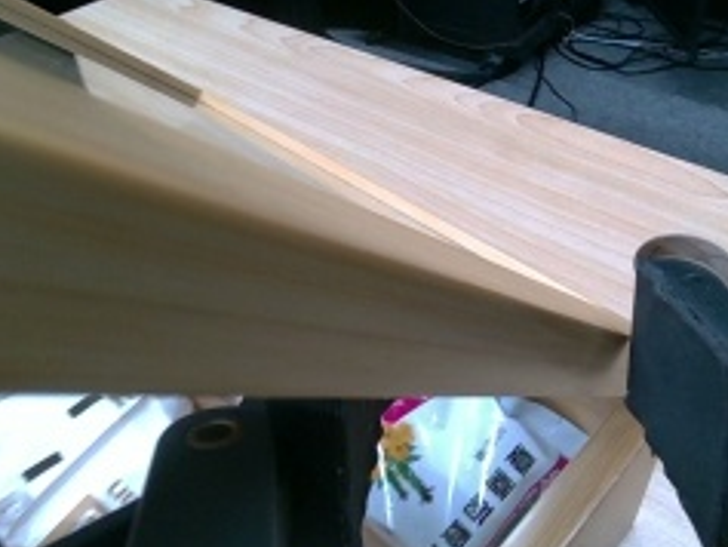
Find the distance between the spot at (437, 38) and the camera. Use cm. 164.1 cm
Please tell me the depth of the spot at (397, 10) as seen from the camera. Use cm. 158.2 cm
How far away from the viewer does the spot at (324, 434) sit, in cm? 7.3 cm
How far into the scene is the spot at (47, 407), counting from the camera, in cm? 20.4 cm
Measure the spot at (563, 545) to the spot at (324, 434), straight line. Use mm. 101 mm
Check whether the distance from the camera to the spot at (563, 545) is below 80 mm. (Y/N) N
